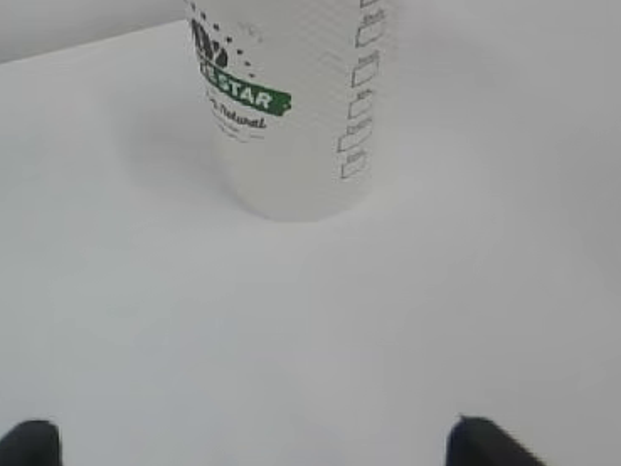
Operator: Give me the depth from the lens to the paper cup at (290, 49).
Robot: 25.3 cm
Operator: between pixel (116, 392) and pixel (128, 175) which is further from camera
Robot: pixel (128, 175)
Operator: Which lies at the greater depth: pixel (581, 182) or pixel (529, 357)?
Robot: pixel (581, 182)
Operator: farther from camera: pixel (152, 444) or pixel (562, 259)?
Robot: pixel (562, 259)
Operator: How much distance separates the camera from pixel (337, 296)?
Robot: 27.9 cm
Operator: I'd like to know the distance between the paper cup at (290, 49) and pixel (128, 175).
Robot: 10.9 cm
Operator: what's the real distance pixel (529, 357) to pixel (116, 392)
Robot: 12.6 cm
